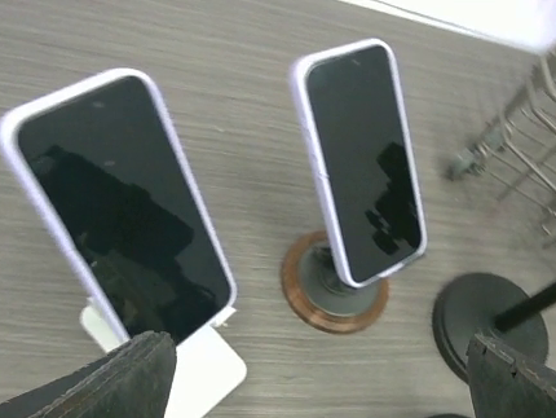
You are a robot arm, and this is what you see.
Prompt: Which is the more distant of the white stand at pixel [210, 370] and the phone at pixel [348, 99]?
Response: The white stand

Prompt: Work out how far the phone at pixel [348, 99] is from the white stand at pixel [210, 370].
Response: 205 mm

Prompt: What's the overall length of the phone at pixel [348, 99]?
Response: 150 mm

